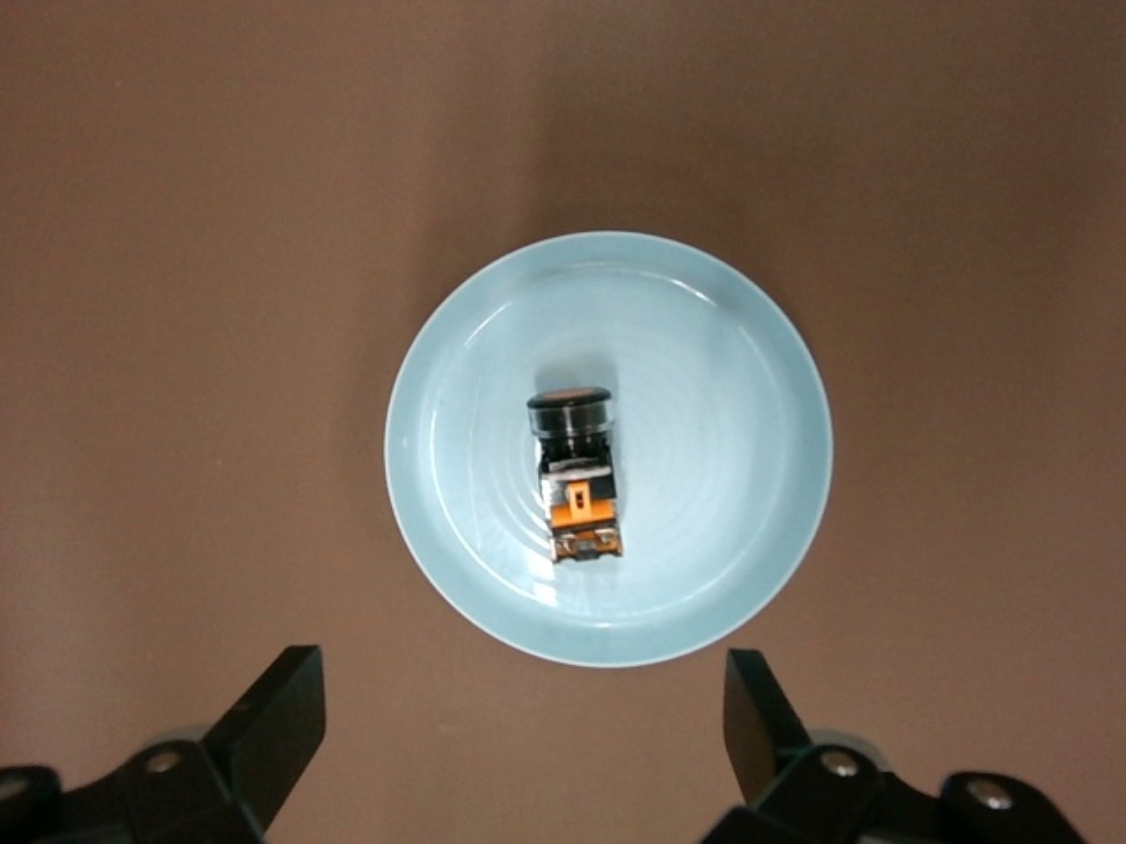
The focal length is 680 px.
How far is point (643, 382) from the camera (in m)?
0.291
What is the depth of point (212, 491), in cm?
31.5
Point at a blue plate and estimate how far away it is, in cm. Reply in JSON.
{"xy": [636, 315], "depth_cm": 28.4}
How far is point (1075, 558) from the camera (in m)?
0.300
